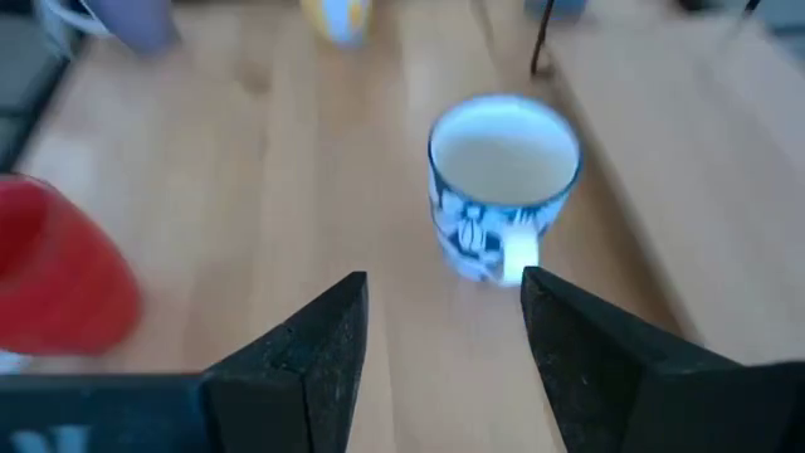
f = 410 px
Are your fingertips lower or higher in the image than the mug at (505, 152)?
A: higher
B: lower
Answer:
B
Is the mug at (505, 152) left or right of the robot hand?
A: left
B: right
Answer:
B
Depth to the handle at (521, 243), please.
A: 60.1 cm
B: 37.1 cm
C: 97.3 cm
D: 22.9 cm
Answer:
D
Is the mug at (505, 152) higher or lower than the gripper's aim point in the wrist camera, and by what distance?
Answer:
up: 0.9 cm
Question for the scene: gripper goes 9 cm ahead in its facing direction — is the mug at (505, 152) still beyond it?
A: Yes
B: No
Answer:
A
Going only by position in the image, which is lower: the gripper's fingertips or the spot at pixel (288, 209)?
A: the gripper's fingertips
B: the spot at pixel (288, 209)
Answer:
A
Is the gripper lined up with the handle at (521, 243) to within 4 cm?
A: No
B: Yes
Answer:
A
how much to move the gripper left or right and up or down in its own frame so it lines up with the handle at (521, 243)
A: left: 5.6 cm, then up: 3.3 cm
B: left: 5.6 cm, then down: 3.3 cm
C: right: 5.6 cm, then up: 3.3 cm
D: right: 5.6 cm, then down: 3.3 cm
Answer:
D
